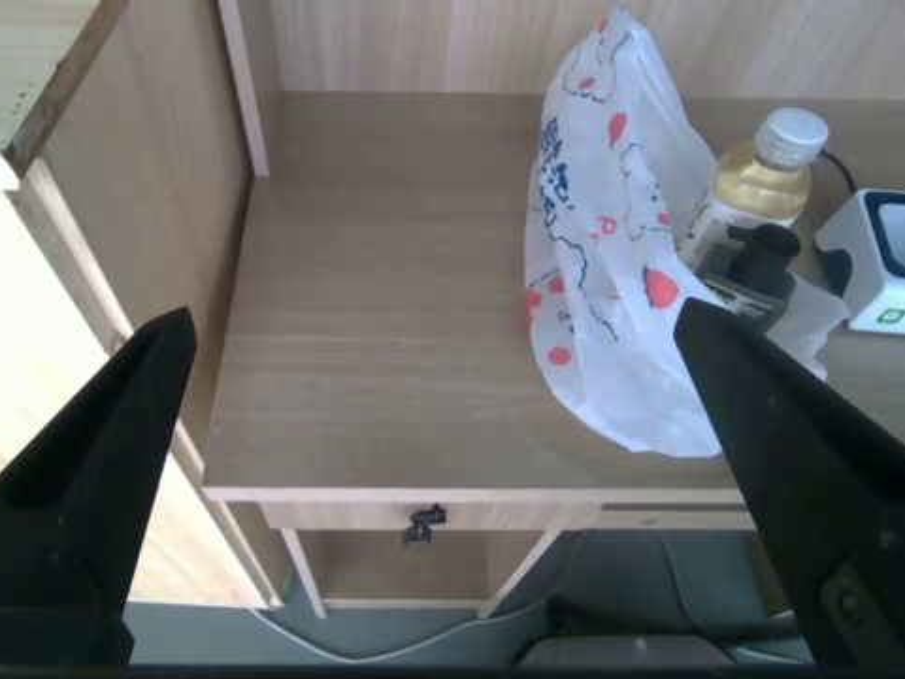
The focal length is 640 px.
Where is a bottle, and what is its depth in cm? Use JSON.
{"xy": [758, 195], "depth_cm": 44.2}
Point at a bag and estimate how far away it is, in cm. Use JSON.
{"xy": [625, 166], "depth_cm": 44.7}
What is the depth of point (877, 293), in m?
0.51
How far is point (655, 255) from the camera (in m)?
0.41
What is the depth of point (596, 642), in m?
1.06
